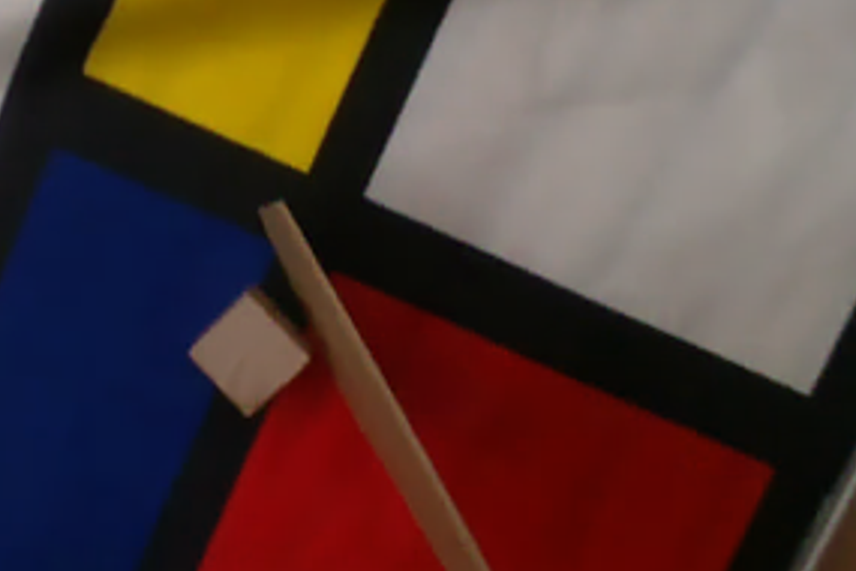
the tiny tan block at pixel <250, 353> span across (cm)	3.0
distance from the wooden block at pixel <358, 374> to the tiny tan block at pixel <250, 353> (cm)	4.2
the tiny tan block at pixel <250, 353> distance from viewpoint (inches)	17.2
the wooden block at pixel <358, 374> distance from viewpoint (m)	0.413
